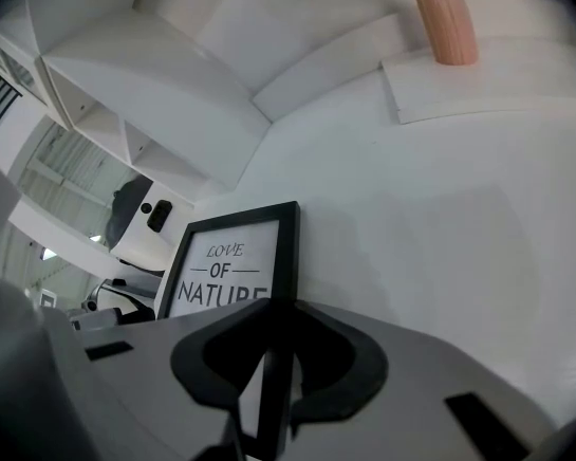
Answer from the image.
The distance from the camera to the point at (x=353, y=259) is 10 centimetres.
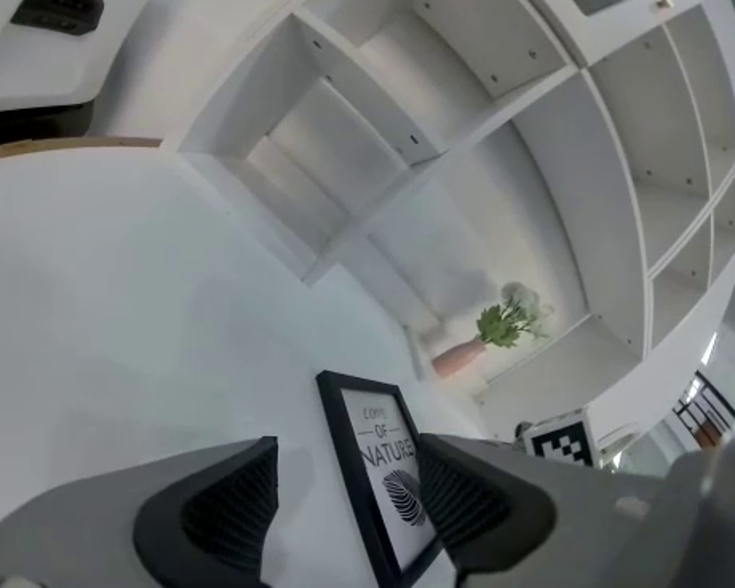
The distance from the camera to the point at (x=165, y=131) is 23 centimetres.
